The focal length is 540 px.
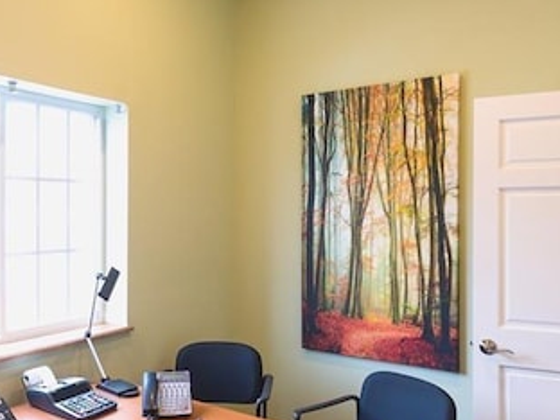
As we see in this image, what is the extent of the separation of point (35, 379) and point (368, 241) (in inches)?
71.5

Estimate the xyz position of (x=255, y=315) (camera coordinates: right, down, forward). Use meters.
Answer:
(-0.17, 0.66, 3.41)

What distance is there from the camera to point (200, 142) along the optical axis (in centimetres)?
320

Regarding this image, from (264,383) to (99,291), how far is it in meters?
0.95

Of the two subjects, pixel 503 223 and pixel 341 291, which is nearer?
pixel 503 223

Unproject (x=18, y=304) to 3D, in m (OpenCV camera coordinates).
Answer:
(-1.20, 0.43, 2.35)

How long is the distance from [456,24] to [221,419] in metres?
2.22

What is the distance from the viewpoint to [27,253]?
240 cm

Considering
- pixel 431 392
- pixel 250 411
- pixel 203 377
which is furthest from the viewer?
pixel 250 411

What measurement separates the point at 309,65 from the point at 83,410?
88.7 inches

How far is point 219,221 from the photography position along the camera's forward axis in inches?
133

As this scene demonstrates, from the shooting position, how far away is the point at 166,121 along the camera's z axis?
2.95 m

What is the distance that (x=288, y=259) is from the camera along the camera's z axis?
331 cm

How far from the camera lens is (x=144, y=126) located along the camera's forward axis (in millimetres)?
2807

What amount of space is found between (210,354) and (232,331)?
640 millimetres

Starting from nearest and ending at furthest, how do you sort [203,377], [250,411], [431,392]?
1. [431,392]
2. [203,377]
3. [250,411]

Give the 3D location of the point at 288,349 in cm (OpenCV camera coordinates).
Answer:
(3, 85, 331)

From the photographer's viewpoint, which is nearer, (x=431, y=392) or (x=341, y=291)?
(x=431, y=392)

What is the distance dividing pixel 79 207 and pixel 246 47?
5.03 feet

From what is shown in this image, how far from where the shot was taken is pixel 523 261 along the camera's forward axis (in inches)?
101

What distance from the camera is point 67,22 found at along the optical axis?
2378mm

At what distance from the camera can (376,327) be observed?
3.01 metres
